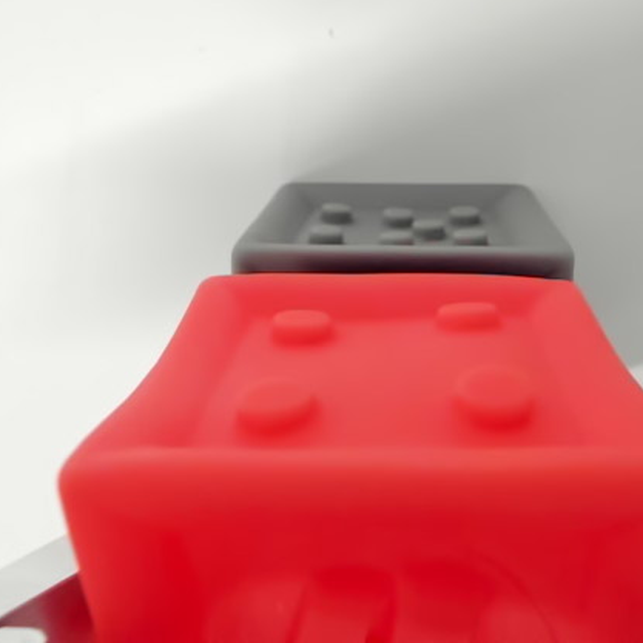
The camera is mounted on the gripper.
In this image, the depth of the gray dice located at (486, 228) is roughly 14 centimeters.
